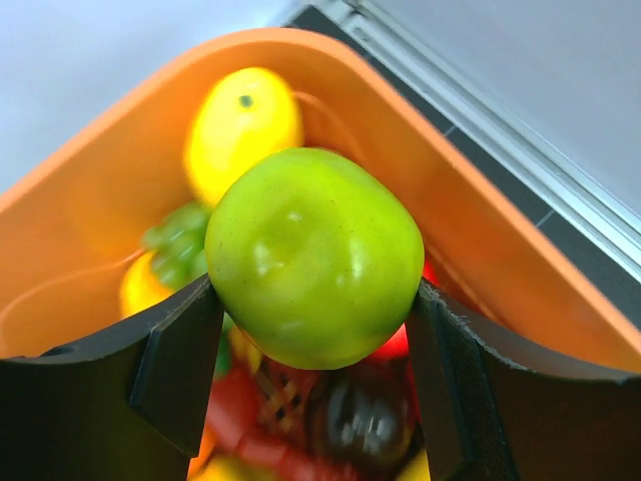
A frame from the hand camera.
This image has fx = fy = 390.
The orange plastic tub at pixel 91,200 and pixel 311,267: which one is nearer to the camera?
Pixel 311,267 sits closer.
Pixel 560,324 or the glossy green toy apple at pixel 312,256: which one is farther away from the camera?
Probably pixel 560,324.
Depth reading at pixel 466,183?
Depth: 17.4 cm.
